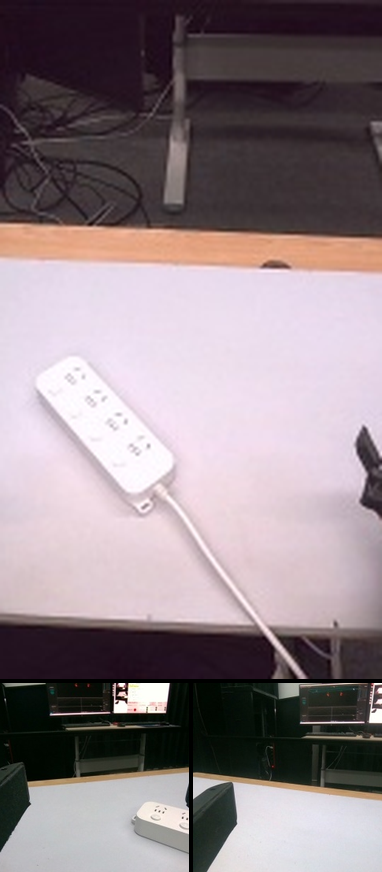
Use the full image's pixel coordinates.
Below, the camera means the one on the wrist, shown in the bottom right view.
| point (198, 708) depth (from camera) (m) | 1.40 |
| sensor-to-point (376, 856) distance (m) | 0.23 |
| viewer distance to point (311, 764) (m) | 2.15 |
| point (260, 819) depth (from camera) (m) | 0.34 |
| depth reading for point (223, 766) (m) | 1.70 |
| farther one between point (249, 708) and point (355, 847) | point (249, 708) |
